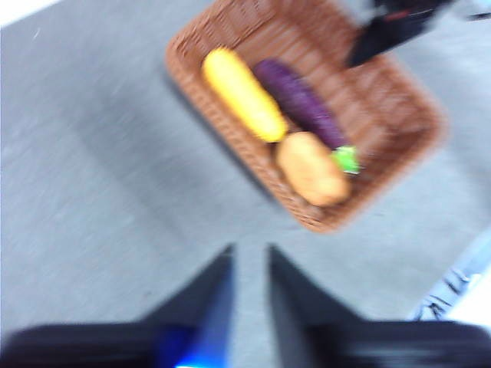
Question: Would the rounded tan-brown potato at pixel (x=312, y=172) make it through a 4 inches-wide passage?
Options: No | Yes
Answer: Yes

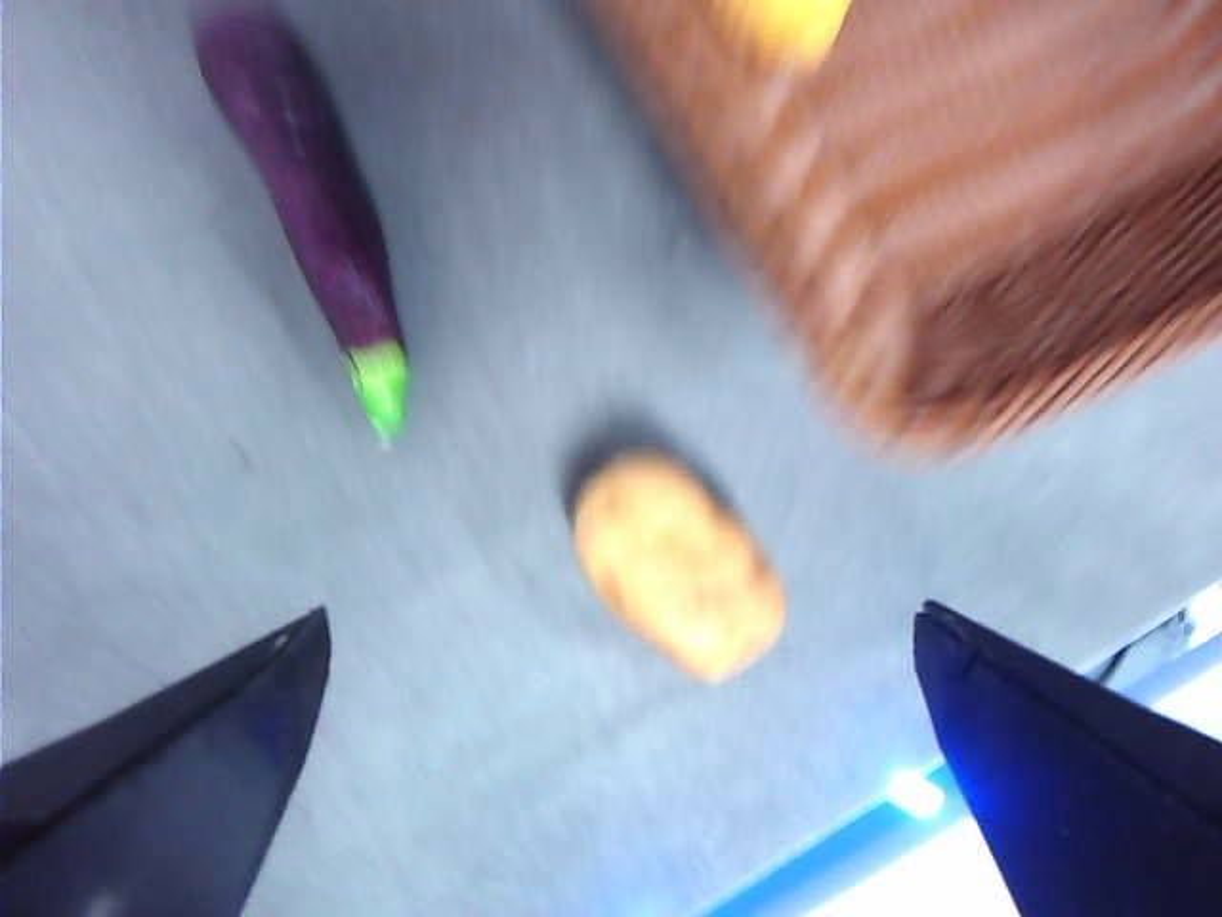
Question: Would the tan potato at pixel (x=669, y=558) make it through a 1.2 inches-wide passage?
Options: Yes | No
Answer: No

